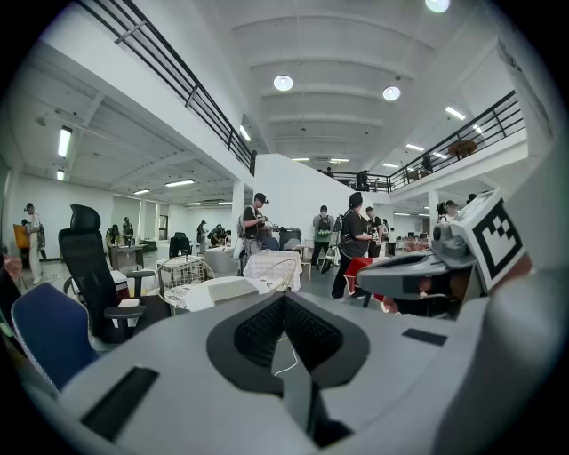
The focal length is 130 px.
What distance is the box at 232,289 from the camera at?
0.67 meters

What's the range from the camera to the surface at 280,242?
3.47 meters

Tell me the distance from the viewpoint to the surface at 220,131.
2.58 meters

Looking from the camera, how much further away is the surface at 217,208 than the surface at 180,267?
4.18 meters

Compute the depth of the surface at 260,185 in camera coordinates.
4.29 meters

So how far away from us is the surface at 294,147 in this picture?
7.31 meters

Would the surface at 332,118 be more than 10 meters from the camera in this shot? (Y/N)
N

